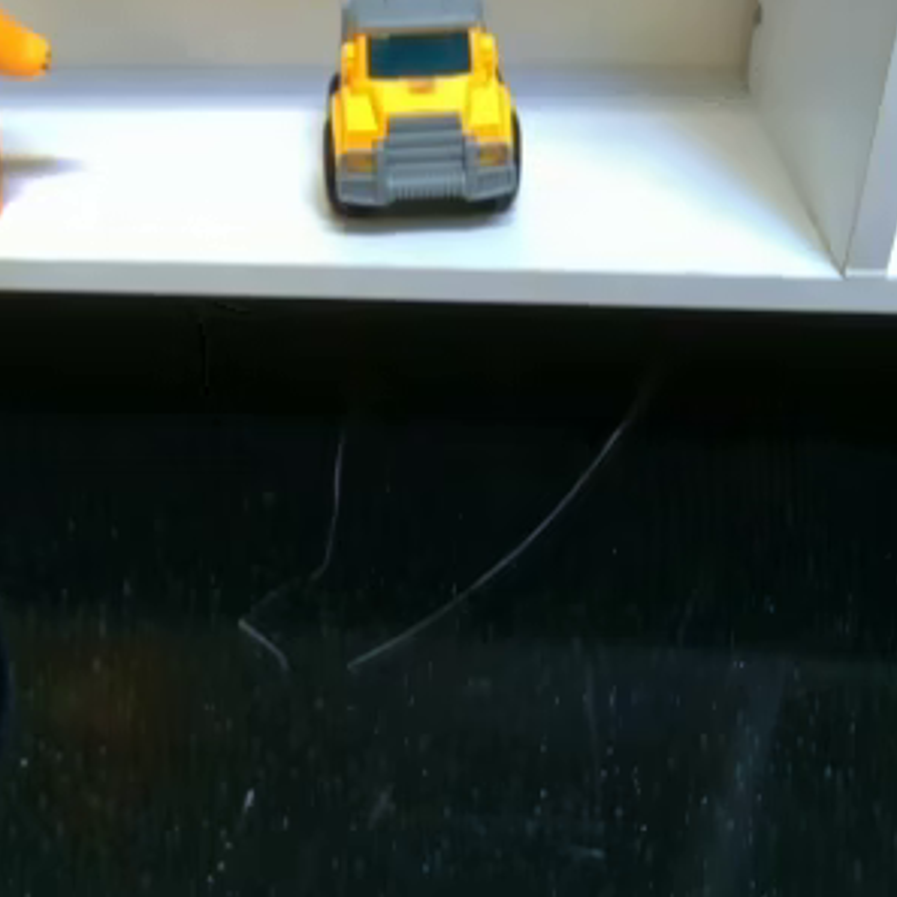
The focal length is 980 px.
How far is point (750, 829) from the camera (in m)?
0.238
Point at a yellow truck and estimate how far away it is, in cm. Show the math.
Location: (421, 131)
Edge pixels: (330, 85), (502, 78)
Apparent size = √((502 - 330)² + (85 - 78)²) = 172 px
Actual size ≈ 5.5 cm
Depth = focal length × actual size / apparent size = 980 × 5.5 / 172 = 31.3 cm
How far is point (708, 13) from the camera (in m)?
0.437
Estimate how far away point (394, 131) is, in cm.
29.5
